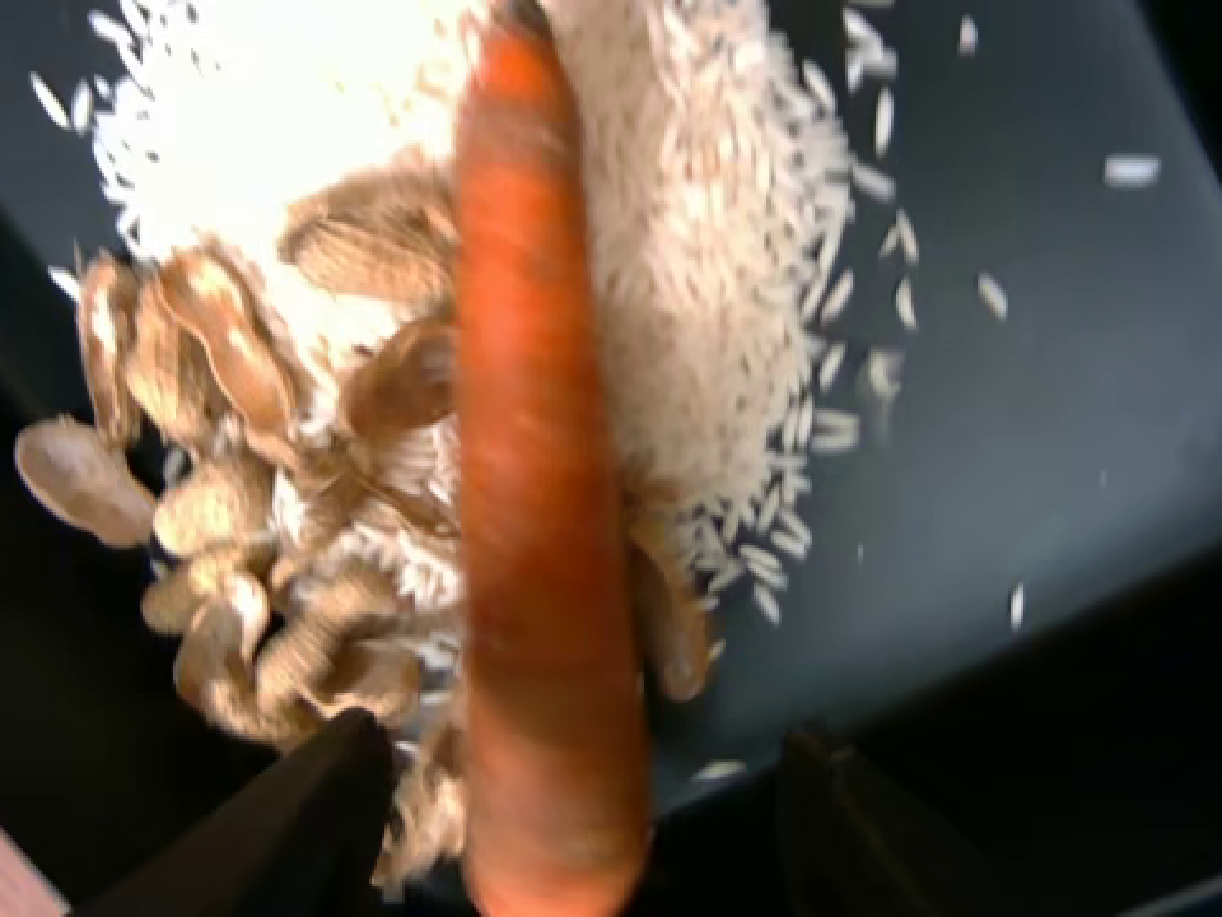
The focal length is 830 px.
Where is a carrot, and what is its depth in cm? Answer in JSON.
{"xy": [558, 767], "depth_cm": 10.2}
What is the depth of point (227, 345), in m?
0.115
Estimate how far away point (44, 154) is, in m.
0.122
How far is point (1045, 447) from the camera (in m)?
0.117
